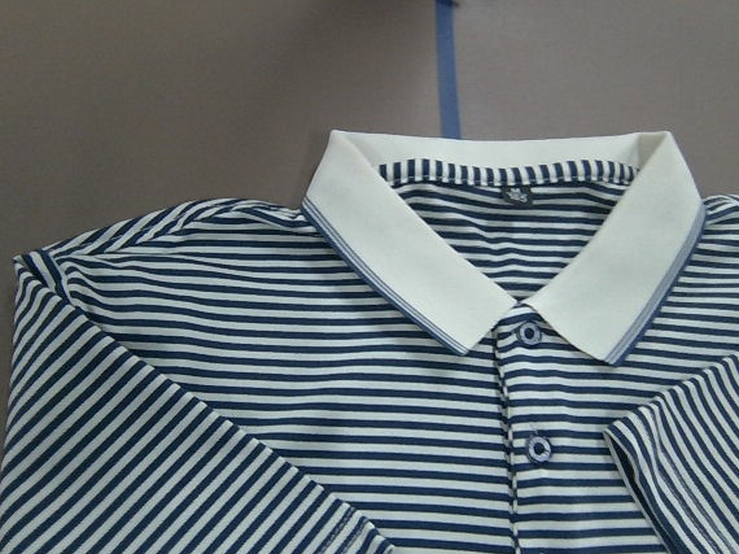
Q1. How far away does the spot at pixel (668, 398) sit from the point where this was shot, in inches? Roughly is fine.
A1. 11 inches

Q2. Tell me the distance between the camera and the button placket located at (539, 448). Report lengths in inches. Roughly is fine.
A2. 10 inches

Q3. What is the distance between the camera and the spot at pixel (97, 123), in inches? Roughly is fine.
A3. 12 inches

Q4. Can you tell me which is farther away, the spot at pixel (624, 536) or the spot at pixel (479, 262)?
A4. the spot at pixel (479, 262)

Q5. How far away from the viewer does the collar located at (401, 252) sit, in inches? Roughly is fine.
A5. 11 inches

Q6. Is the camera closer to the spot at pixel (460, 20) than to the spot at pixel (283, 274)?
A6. no

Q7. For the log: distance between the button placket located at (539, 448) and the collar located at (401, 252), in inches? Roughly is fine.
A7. 4 inches

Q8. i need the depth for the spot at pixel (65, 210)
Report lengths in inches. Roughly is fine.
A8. 11 inches

